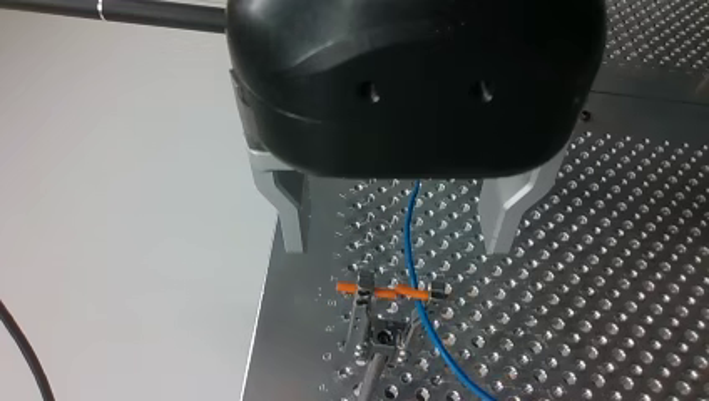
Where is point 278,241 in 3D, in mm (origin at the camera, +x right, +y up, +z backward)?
(-63, -19, -390)

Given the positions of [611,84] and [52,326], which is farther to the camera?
[611,84]

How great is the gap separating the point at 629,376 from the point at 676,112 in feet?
1.066

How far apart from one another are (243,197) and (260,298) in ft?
0.313

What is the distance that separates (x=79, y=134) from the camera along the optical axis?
45.3cm

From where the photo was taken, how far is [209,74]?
524 millimetres

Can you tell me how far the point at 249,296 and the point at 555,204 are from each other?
0.269m

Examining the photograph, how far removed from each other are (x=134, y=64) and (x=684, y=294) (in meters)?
0.550

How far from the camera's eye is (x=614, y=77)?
566 millimetres

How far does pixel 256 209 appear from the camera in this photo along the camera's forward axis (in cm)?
41.2

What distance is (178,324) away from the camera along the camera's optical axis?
34.6cm

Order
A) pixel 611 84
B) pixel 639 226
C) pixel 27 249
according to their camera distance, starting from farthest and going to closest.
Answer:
pixel 611 84 → pixel 639 226 → pixel 27 249

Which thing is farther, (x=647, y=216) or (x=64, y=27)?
(x=64, y=27)

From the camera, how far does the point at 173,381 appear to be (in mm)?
322

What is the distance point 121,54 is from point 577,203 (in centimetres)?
48.1

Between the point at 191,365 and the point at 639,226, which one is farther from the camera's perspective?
the point at 639,226

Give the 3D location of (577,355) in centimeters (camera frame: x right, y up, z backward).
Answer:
(15.2, -9.7, -35.6)

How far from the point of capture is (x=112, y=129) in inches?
18.11

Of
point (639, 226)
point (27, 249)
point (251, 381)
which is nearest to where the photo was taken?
point (251, 381)

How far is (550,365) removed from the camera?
0.352 m

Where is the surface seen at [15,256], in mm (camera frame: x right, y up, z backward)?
(-249, -29, -368)

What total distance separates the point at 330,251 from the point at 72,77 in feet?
1.091

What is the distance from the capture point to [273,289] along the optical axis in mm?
365
